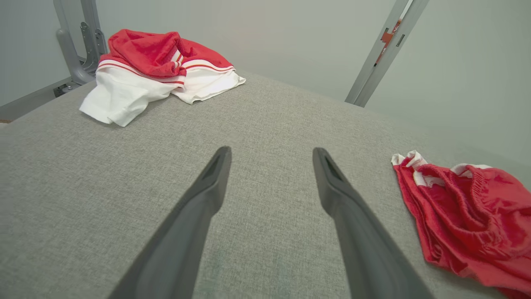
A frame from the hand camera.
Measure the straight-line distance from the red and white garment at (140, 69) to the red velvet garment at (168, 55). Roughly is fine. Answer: 73 mm
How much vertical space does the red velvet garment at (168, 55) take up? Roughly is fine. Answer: 38 mm
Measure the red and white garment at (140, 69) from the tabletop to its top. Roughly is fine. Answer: 38 mm
